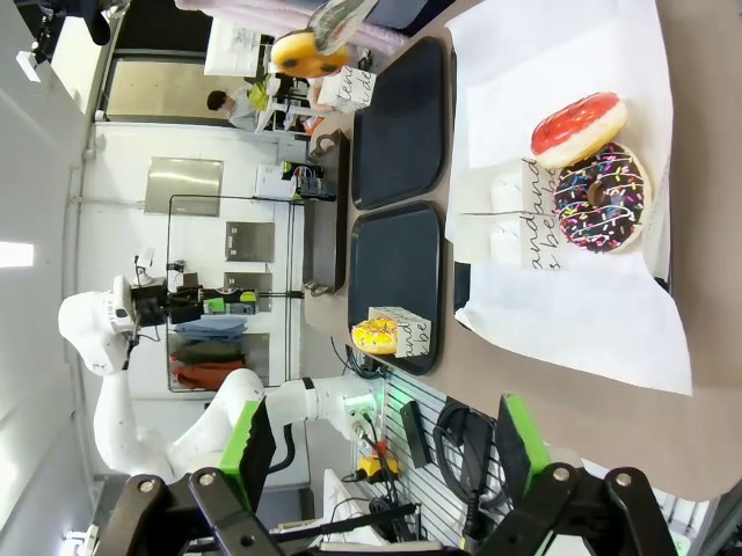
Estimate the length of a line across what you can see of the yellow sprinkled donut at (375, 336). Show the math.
Physical span: about 5.3 cm
Edge pixels: (374, 320), (374, 353)
Span in the image = 353 - 320 = 33 px
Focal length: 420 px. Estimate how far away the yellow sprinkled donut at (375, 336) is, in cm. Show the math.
Depth = focal length * physical span / span in the image = 420 * 5.3 / 33 = 67.5 cm
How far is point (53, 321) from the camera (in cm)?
310.5
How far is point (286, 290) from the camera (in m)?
4.437
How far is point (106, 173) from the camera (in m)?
3.688
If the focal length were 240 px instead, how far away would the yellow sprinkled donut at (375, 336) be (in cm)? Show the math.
Depth = focal length * physical span / span in the image = 240 * 5.3 / 33 = 38.5 cm
